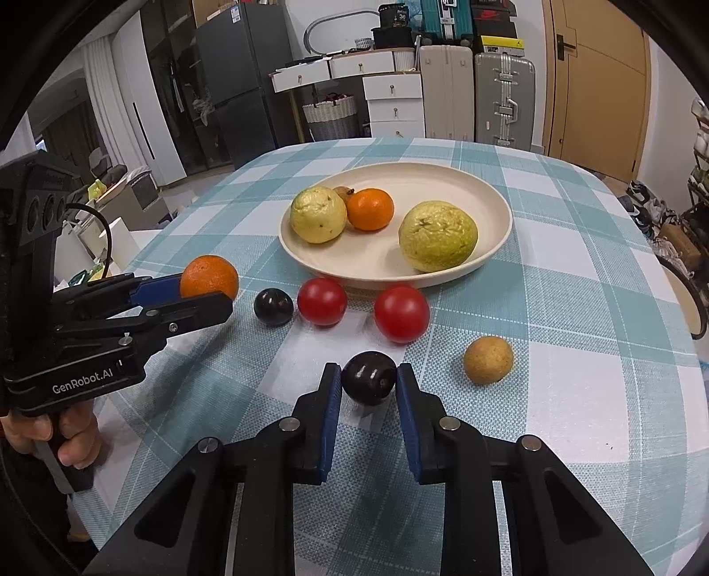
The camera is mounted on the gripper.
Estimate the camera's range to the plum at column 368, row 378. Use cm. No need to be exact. 11 cm
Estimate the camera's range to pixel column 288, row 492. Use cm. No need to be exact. 5 cm
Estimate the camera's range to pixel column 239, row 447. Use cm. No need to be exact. 7 cm
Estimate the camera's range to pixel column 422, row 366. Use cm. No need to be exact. 14 cm
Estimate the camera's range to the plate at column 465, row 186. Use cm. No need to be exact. 25 cm
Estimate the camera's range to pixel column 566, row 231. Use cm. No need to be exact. 21 cm
